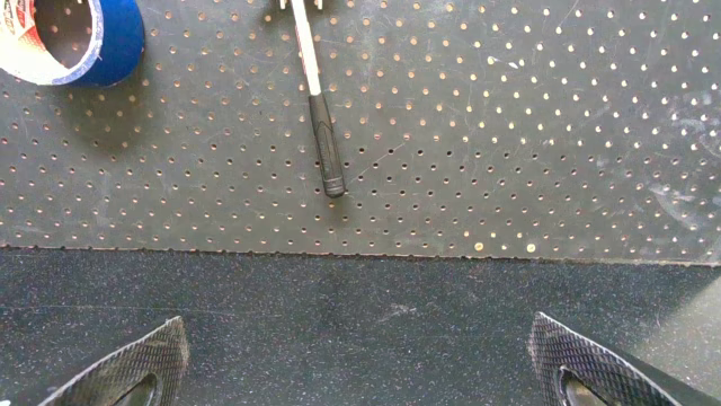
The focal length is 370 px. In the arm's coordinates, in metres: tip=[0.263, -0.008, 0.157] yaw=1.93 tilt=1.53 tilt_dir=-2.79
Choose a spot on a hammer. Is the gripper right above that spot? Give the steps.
Hammer: pixel (321, 113)
Going straight down, the gripper lands: below the image
Gap right in the image ≈ -0.034 m
Gap up in the image ≈ 0.235 m
Image right, in the arm's axes = (cos(yaw), sin(yaw)) = (cos(1.93), sin(1.93)) = (-0.352, 0.936)
Image up, in the arm's axes = (-sin(yaw), cos(yaw)) = (-0.936, -0.352)
Move = gap right · image right + gap up · image up = -0.034 · (-0.352, 0.936) + 0.235 · (-0.936, -0.352) = (-0.208, -0.115) m
New position = tip + move = (0.263, -0.008) + (-0.208, -0.115) = (0.055, -0.123) m
Distance to move = √((-0.208)² + (-0.115)²) = 0.238 m
Lined up (within 0.02 m)? 0.238 ≥ 0.02, so no
